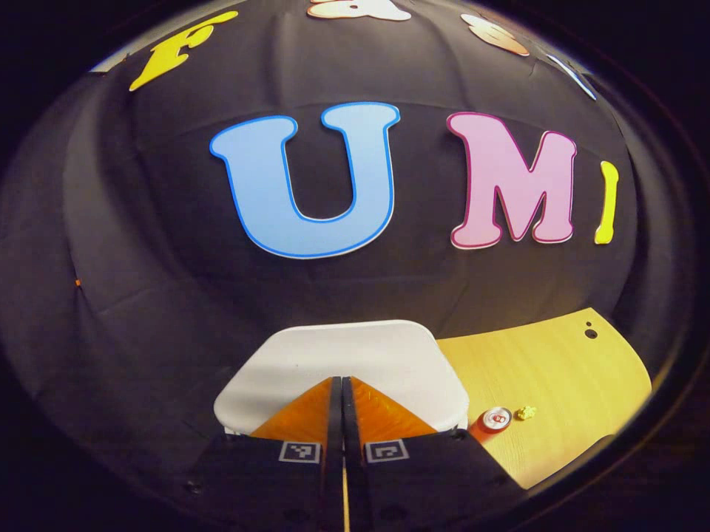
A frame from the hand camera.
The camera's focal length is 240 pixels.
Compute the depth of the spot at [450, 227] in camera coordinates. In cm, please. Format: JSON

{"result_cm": 41.1}

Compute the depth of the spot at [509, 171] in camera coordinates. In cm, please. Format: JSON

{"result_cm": 34.7}

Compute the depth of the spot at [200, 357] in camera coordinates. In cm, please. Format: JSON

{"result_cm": 53.7}

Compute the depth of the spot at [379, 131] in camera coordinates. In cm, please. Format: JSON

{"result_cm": 33.5}

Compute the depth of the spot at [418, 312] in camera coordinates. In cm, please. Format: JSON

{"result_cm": 52.8}

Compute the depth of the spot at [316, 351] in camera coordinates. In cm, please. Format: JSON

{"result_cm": 24.0}

